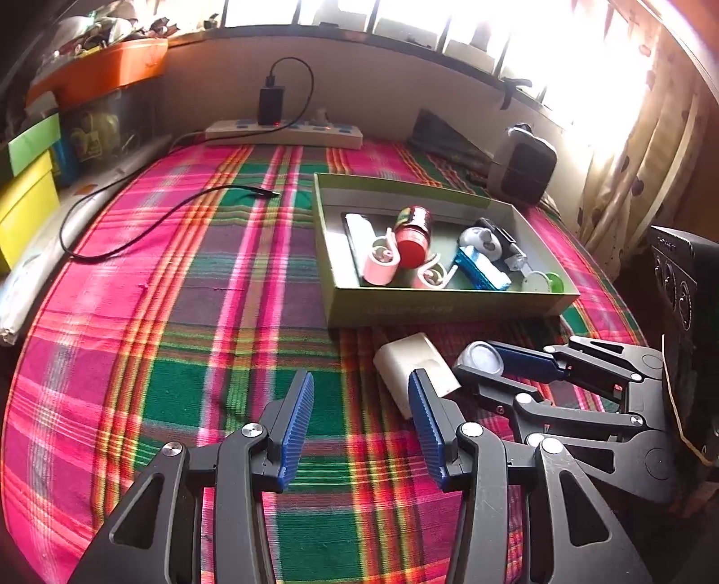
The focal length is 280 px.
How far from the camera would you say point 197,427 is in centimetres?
11.3

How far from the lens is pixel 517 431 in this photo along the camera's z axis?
0.322 ft

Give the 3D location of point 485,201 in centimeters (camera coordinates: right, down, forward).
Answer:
(14.7, -12.1, 28.1)

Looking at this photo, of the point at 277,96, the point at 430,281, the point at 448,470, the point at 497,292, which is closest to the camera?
the point at 448,470

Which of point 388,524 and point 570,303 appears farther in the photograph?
point 570,303

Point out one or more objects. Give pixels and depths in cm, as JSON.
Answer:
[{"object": "plaid cloth", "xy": [179, 314], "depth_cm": 15.0}, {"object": "jar", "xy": [483, 356], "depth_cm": 15.1}]

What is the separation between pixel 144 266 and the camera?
0.17 metres

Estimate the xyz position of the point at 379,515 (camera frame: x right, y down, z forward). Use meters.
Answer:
(0.010, 0.100, 0.104)

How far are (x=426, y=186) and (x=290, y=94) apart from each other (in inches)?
14.04

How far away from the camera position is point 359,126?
1.509ft

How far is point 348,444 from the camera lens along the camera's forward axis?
0.13m

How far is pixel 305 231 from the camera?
0.23m

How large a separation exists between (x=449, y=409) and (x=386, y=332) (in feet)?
0.29

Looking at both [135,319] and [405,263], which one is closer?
[135,319]

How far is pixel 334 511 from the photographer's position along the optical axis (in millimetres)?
102

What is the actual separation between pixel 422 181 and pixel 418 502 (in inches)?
14.36

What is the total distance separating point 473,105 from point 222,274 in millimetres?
570

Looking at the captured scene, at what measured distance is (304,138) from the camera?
368 mm
